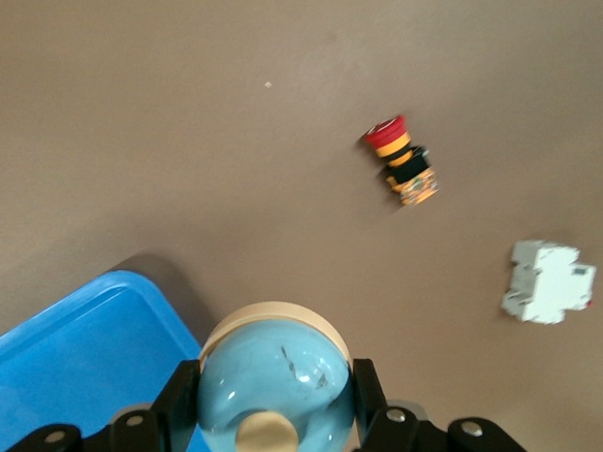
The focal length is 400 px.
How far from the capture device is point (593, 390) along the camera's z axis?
46.1cm

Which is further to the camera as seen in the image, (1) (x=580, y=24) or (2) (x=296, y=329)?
(1) (x=580, y=24)

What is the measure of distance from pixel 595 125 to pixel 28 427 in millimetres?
635

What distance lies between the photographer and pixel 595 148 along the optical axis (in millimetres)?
409

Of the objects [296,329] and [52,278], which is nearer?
[296,329]

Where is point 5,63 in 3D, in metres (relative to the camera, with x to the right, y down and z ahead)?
(-0.243, -0.133, 0.327)

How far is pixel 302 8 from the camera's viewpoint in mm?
349

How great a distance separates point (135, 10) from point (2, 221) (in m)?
0.21

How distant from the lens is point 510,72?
38.3cm

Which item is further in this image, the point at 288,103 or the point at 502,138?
the point at 502,138

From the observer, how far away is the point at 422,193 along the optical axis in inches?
14.34

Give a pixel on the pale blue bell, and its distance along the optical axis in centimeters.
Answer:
(272,390), 12.7 centimeters

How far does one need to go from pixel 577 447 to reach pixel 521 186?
0.33 meters

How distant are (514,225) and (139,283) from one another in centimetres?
36.9

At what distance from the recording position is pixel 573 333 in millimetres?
444

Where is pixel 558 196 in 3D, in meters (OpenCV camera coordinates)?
(0.267, -0.031, 0.413)

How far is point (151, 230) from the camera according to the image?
0.36 m

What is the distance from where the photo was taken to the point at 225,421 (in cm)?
12.8
